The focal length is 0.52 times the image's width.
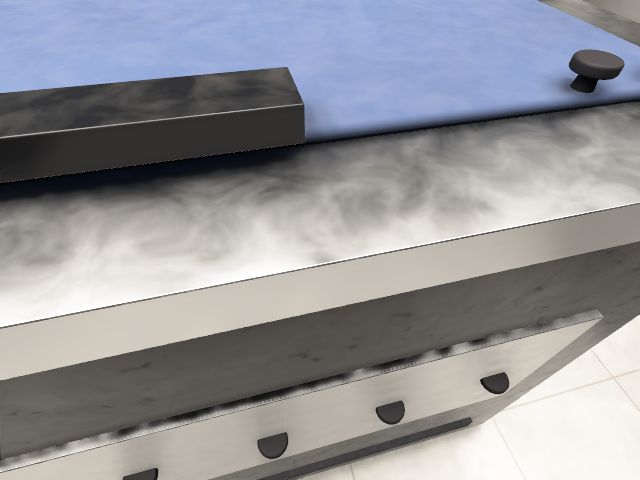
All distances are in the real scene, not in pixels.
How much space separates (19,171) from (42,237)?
0.198ft

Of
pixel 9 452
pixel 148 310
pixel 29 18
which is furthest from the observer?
pixel 29 18

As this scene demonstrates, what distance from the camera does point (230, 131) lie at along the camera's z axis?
0.995 feet

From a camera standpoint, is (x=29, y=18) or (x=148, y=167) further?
(x=29, y=18)

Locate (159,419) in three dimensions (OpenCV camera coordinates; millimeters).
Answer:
(-223, 249, 480)

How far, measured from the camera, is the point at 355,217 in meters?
0.295

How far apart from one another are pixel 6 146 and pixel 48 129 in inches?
1.32

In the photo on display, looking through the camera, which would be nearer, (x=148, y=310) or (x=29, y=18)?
(x=148, y=310)

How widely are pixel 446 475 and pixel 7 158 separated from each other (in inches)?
59.73

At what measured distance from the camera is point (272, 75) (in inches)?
13.28

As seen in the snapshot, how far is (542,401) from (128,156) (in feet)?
5.671

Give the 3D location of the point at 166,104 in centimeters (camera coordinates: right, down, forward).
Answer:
(-13.2, -11.7, 29.7)

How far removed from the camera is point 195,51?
473 mm

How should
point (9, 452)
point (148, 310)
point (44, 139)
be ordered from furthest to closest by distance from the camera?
point (9, 452)
point (44, 139)
point (148, 310)

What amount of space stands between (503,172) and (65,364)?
0.421 metres

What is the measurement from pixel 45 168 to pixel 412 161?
0.328m

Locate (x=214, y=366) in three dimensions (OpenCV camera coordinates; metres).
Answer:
(-0.122, 0.146, 0.400)

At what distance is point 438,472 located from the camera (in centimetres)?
125.9

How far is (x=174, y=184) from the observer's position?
1.050 feet

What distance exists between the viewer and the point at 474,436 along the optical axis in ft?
4.386

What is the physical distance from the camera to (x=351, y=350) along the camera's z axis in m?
0.467

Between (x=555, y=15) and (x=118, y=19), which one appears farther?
(x=555, y=15)

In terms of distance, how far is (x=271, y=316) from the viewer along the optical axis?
11.77 inches
